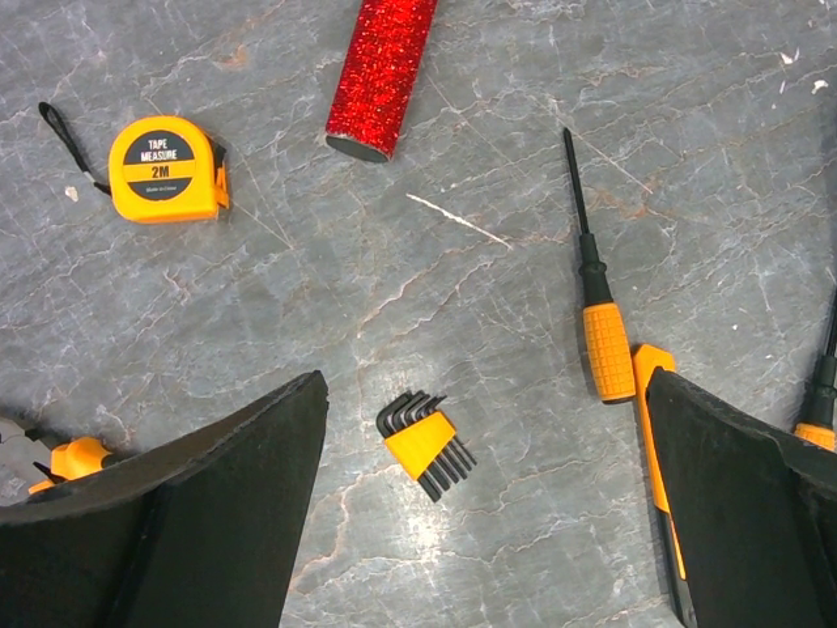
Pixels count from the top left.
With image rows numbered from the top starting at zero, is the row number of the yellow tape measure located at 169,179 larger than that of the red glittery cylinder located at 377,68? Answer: Yes.
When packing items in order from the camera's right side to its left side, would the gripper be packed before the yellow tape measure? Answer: Yes.
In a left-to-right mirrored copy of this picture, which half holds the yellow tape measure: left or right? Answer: Right.
